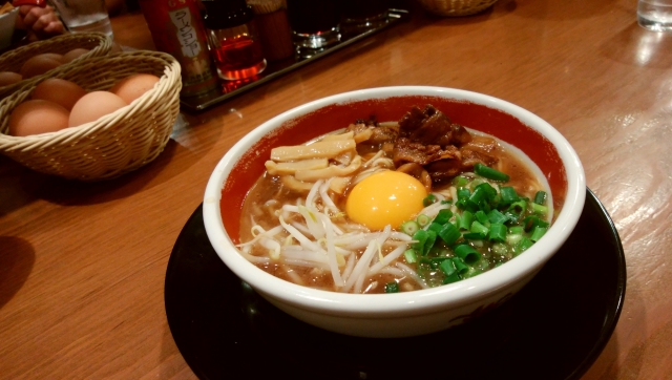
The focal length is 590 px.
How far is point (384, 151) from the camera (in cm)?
37.8
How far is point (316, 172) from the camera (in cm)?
35.7
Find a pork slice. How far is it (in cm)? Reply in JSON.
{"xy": [433, 128], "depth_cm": 34.8}
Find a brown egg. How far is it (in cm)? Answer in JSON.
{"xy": [37, 118], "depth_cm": 44.1}
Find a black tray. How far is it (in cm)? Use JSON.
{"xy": [285, 67], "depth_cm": 59.2}
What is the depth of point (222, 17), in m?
0.551
